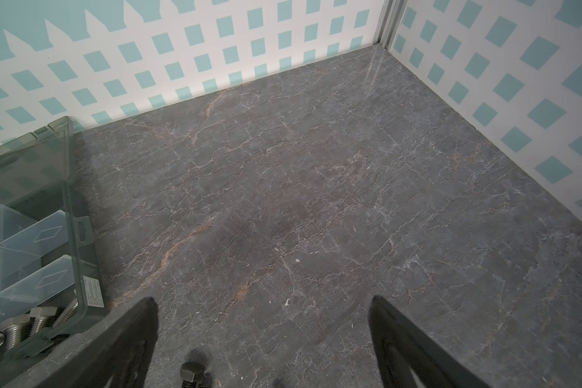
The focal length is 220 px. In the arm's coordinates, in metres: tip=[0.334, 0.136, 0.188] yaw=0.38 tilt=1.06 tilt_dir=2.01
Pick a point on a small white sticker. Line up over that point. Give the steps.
Small white sticker: pixel (93, 291)
Spot straight below the gripper: (280, 331)
Error right in the image ≈ -0.213 m
Error up in the image ≈ 0.039 m
Image right, in the arm's axes = (cos(yaw), sin(yaw)) = (cos(0.38), sin(0.38)) = (0.929, 0.371)
Image up, in the arm's axes = (-sin(yaw), cos(yaw)) = (-0.371, 0.929)
Move = error right * image right + error up * image up = -0.213 * (0.929, 0.371) + 0.039 * (-0.371, 0.929) = (-0.212, -0.043) m
New position = tip + move = (0.334, 0.136) + (-0.212, -0.043) = (0.122, 0.093) m
Length of the move = sqrt((-0.212)^2 + (-0.043)^2) = 0.216 m
Lined up before the move (within 0.02 m)? 0.216 >= 0.02, so no
